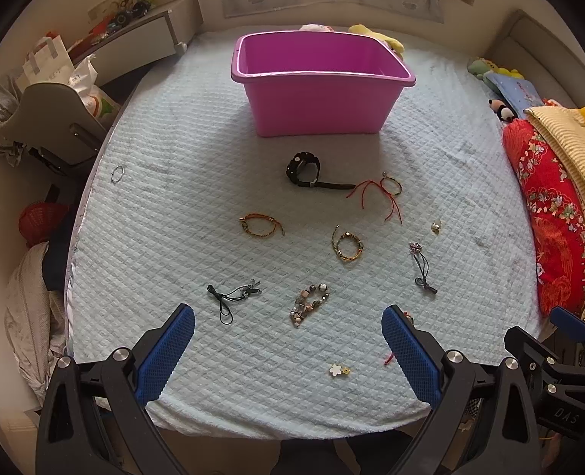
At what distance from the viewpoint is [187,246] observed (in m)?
0.41

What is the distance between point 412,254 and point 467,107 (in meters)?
0.71

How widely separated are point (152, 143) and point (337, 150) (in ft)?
1.58

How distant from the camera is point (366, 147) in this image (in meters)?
0.50

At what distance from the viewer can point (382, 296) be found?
0.38 metres

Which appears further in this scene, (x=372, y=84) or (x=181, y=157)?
(x=181, y=157)

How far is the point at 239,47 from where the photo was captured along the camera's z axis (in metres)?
0.37

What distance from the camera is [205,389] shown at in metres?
0.32

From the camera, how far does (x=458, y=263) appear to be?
39.9cm

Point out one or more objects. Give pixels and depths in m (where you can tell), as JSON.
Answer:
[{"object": "red-cord bracelet", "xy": [387, 192]}, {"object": "black watch", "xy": [306, 171], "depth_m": 0.470}, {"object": "orange braided bracelet", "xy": [260, 226]}, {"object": "small gold charm", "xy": [436, 227], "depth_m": 0.423}, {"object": "black cord charm", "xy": [231, 296]}, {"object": "gold beaded bracelet", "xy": [348, 245]}]

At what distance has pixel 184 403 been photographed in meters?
0.31

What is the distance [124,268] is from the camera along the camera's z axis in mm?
397

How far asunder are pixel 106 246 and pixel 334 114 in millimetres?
588

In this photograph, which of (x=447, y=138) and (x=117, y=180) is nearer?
(x=117, y=180)

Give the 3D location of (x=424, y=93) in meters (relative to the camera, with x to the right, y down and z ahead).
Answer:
(0.457, -0.496, 0.599)

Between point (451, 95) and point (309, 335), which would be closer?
point (309, 335)

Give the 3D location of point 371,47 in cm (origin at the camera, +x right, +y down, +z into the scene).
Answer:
(20.8, -49.4, 43.4)

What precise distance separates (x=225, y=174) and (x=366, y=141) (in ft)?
1.09
